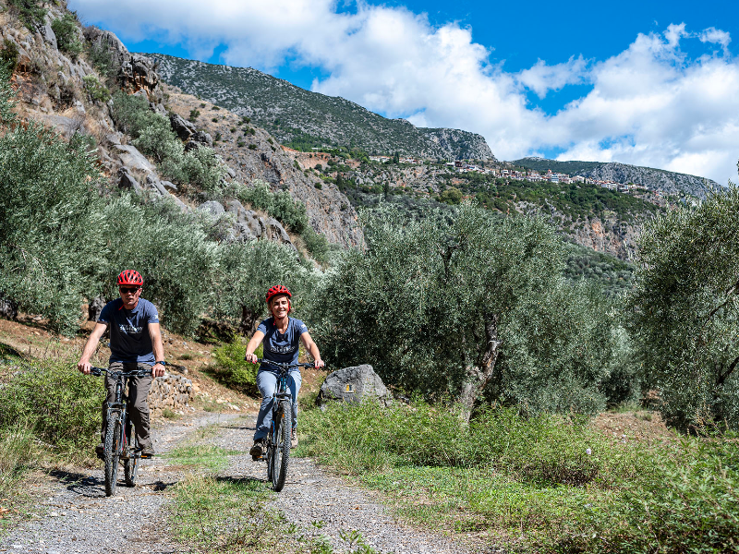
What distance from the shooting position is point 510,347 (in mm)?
15475

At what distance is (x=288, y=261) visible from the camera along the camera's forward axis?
29.6 m

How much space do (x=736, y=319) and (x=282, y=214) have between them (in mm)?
45216

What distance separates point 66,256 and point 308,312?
10.4 m

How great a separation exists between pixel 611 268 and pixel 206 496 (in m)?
63.2

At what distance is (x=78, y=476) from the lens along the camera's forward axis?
6602 mm

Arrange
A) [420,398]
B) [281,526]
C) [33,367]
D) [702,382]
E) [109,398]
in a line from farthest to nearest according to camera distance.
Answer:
[702,382] > [420,398] > [33,367] > [109,398] > [281,526]

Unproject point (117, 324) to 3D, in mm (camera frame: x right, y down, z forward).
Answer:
(-3040, 576, 6105)

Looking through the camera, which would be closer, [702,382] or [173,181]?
[702,382]

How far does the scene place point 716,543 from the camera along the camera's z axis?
313cm

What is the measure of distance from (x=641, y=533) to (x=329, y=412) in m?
7.45

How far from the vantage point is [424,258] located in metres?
16.5

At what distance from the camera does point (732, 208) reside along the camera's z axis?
1181 centimetres

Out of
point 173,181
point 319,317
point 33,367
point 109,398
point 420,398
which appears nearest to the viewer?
point 109,398

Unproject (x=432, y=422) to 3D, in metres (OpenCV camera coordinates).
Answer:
(1.07, 2.46, 8.41)

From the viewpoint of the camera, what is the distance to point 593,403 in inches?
907

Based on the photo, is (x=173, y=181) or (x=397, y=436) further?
(x=173, y=181)

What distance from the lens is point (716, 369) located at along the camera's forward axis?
1543cm

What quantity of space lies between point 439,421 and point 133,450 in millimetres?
4662

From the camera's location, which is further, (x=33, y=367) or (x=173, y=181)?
(x=173, y=181)

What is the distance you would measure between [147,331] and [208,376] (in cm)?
1579

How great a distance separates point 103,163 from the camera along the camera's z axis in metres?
30.3

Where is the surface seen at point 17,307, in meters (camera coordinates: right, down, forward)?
(-12.27, 1.08, 17.67)
